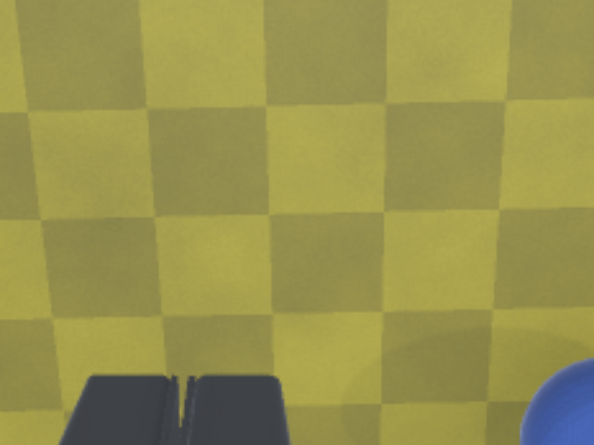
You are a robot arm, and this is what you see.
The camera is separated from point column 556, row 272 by 24.5 cm.
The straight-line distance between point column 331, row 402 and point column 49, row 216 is 8.4 cm.
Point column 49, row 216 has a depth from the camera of 23.6 cm.
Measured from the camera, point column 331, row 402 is 26.0 cm away.
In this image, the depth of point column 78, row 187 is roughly 23.3 cm.
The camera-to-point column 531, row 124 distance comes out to 22.9 cm.
